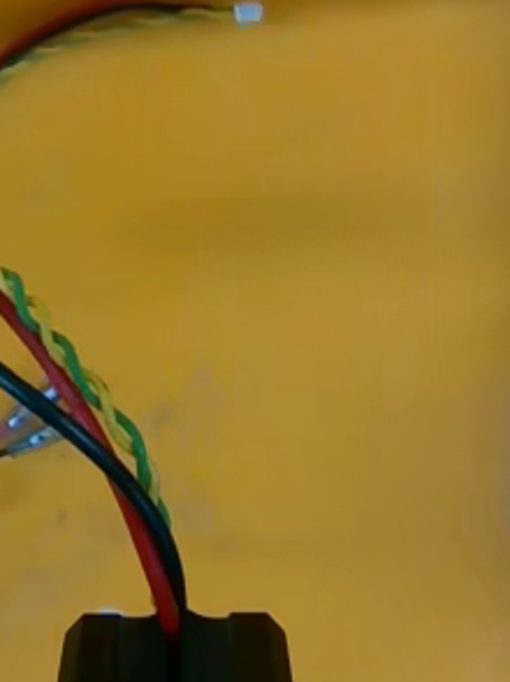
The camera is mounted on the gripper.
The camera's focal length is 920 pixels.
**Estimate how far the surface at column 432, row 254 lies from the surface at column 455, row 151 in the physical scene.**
26 mm.

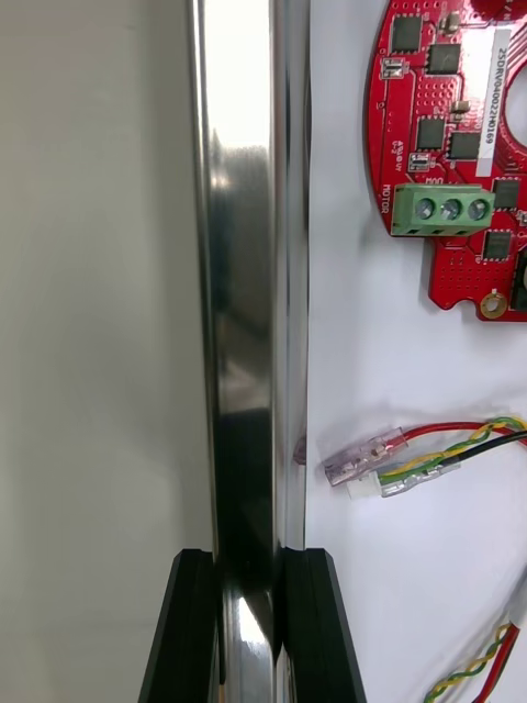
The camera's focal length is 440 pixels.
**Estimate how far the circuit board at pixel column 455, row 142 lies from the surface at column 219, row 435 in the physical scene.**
84 mm.

